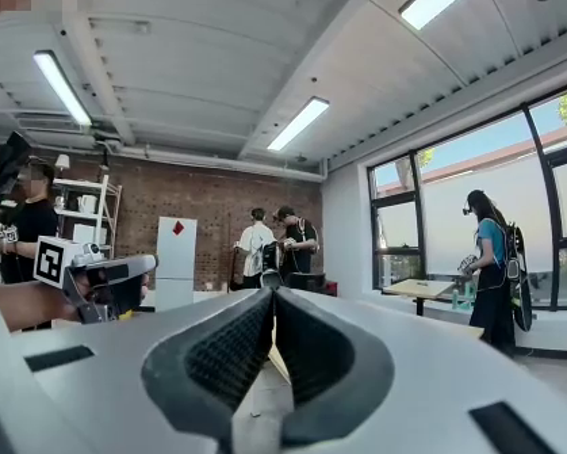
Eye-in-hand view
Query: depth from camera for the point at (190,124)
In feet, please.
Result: 8.4 ft
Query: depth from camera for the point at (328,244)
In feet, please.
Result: 13.8 ft
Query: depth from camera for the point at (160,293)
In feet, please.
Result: 8.3 ft
